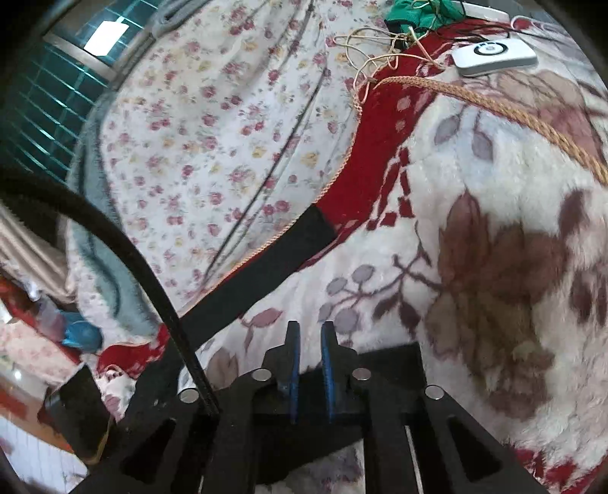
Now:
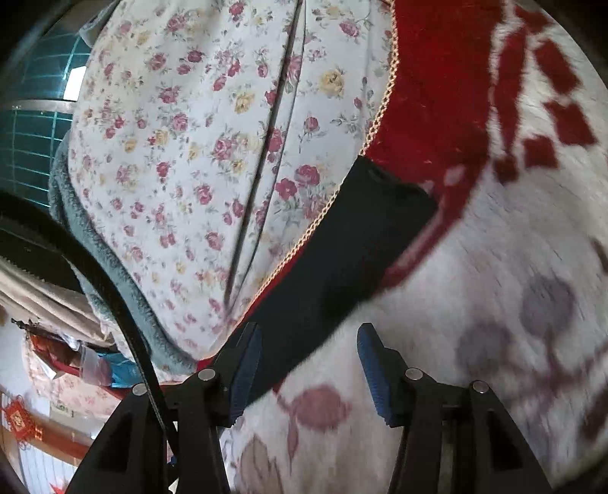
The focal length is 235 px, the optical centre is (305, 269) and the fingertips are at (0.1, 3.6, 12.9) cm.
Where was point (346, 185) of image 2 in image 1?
[302, 216]
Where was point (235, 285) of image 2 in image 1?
[217, 262]
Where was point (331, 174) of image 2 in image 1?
[295, 208]
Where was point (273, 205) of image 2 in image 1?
[258, 217]
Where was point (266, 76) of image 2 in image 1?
[277, 142]
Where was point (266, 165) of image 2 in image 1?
[261, 194]
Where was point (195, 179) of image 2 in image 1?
[212, 186]
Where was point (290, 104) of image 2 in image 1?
[285, 164]
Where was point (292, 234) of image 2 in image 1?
[264, 237]
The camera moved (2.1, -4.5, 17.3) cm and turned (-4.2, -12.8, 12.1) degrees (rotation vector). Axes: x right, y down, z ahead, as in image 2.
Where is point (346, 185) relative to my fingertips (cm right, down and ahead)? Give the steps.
In image 1: (302, 216)
Lens distortion: small
Without the rotation = (302, 216) rotated by (4.2, 12.8, -12.1) degrees = (342, 193)
Disparity in y = 193 − 185 = 8 px, too small to triangulate
Depth ≈ 19.9 cm
Right of the camera ≈ 3.7 cm
Down from the camera ≈ -7.5 cm
Offset = (right, down, depth) − fingertips = (3.7, -7.5, 19.9) − (0.1, 3.6, 12.9) = (3.6, -11.1, 7.0) cm
Would closing now pinch that exact spot? no
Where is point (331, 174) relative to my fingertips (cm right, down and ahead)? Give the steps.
In image 1: (295, 208)
Lens distortion: too large to triangulate
Depth ≈ 21.9 cm
Right of the camera ≈ 2.6 cm
Down from the camera ≈ -9.4 cm
Offset = (right, down, depth) − fingertips = (2.6, -9.4, 21.9) − (0.1, 3.6, 12.9) = (2.5, -13.0, 9.0) cm
Would closing now pinch that exact spot? no
